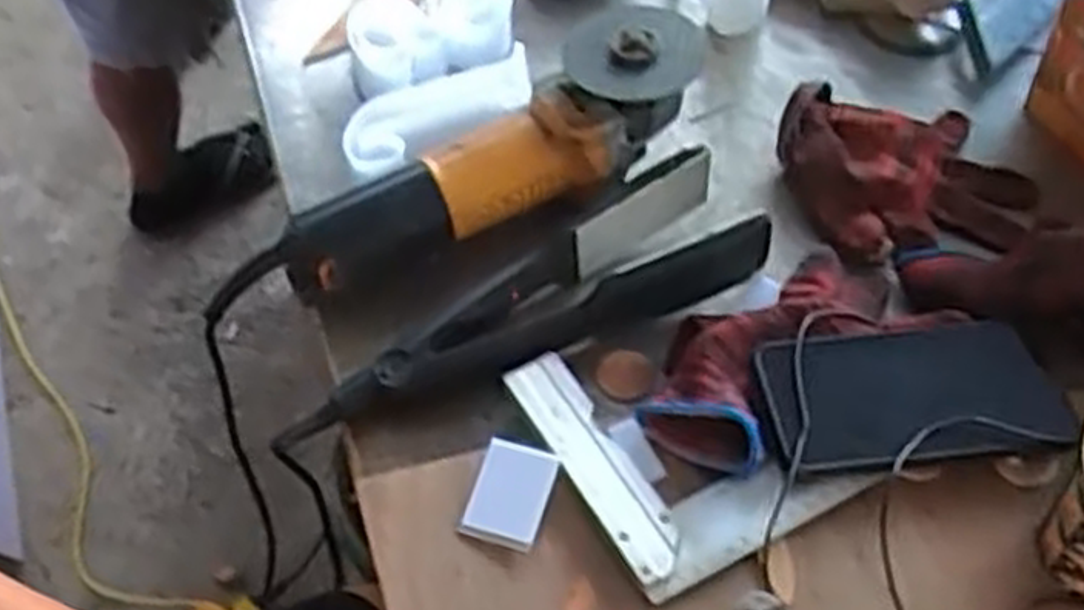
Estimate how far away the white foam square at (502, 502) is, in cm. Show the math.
Opposite edges: (525, 445), (492, 543)
Actual size across the line of sight: about 5.4 cm
Size in the image = sqrt((525 - 492)^2 + (543 - 445)^2) = 103 px
Focal length: about 1160 px
Distance from the camera = focal length * actual size / size in the image = 1160 * 5.4 / 103 = 60.8 cm
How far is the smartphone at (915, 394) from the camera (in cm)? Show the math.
Opposite edges: (769, 424), (1064, 392)
Actual size across the line of sight: about 15.8 cm
Size in the image = sqrt((1064 - 769)^2 + (424 - 392)^2) = 297 px
Distance from the camera = focal length * actual size / size in the image = 1160 * 15.8 / 297 = 61.7 cm
